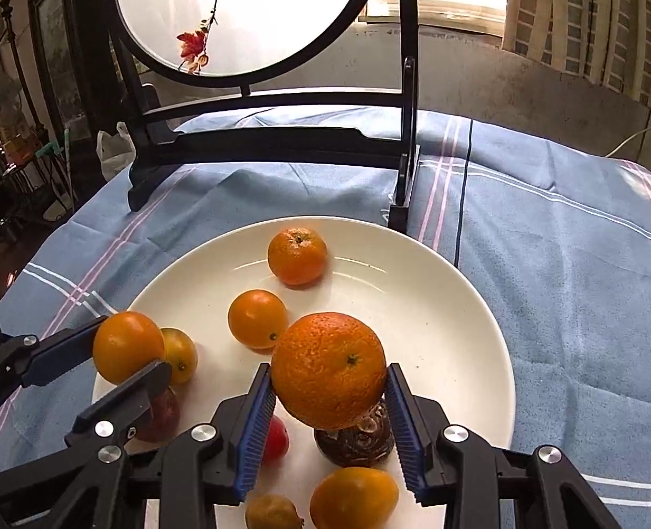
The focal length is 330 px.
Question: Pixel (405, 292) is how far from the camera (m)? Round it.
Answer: 0.22 meters.

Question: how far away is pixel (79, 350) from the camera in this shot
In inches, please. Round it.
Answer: 5 inches.

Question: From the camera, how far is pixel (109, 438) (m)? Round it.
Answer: 0.08 meters.

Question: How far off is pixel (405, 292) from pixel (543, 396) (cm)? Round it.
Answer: 12 centimeters.

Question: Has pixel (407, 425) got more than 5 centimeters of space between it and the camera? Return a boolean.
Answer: True

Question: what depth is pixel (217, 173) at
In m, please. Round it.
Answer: 0.39 meters.

